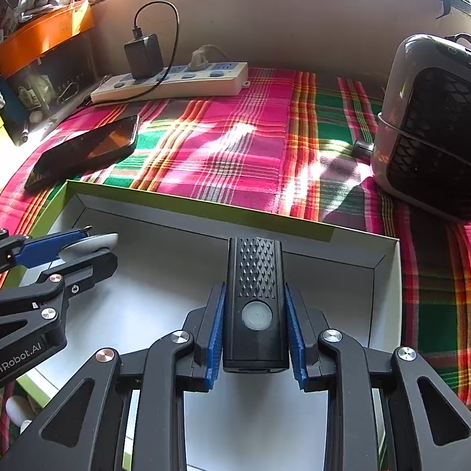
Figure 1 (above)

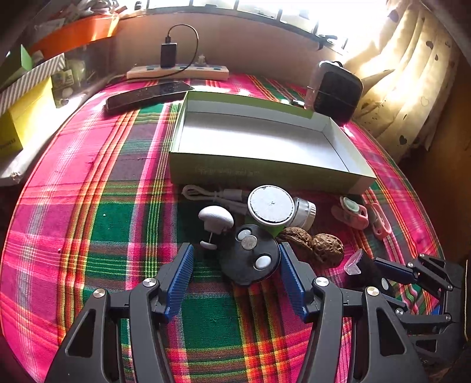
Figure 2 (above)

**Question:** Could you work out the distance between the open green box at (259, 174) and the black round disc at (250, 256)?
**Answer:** 7.6 cm

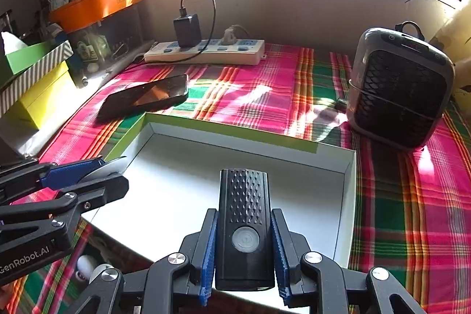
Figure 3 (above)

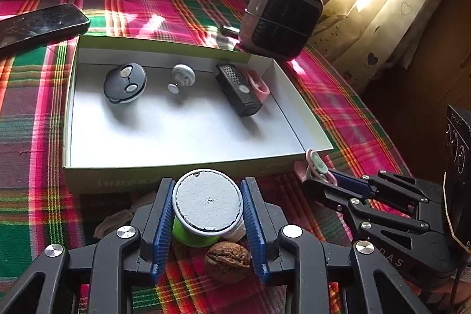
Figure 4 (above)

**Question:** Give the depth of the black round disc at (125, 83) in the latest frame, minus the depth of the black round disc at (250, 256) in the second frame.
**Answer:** 9.6 cm

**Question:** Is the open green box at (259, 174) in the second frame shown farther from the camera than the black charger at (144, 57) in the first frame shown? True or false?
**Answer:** False

